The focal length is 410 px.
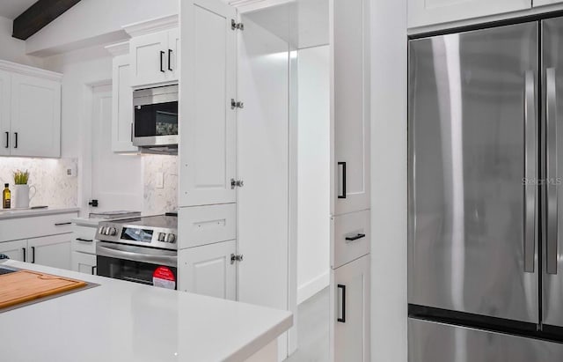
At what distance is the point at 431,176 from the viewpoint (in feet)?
6.45

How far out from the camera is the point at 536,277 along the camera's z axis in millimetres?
1748

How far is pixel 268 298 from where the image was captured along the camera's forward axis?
9.52ft

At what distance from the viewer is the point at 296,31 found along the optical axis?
2969 mm

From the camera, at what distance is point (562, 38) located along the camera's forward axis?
1.71 metres

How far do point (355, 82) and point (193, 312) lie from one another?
132 cm

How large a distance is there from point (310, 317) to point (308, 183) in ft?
4.94

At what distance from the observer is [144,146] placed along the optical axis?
9.79ft

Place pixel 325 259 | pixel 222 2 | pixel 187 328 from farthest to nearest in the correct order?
1. pixel 325 259
2. pixel 222 2
3. pixel 187 328

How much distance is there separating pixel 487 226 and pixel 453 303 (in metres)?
0.40

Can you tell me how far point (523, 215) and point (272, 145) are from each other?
1.69 metres

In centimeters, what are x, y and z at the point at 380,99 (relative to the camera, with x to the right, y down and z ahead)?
(51, -43, 212)

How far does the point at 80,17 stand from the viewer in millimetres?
4020

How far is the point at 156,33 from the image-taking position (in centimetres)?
288

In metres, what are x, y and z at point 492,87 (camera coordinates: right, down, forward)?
(0.95, -0.42, 1.83)

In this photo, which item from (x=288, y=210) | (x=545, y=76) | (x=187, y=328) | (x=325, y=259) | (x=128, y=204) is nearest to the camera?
(x=187, y=328)

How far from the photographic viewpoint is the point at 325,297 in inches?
184

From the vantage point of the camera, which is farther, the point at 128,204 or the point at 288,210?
the point at 128,204

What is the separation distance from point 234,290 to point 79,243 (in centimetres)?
158

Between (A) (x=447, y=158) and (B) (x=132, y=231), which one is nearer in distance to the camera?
(A) (x=447, y=158)

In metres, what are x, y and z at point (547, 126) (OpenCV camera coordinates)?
(1.12, -0.23, 1.71)

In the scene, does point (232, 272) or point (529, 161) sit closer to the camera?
point (529, 161)

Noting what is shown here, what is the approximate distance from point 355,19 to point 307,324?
9.02 feet
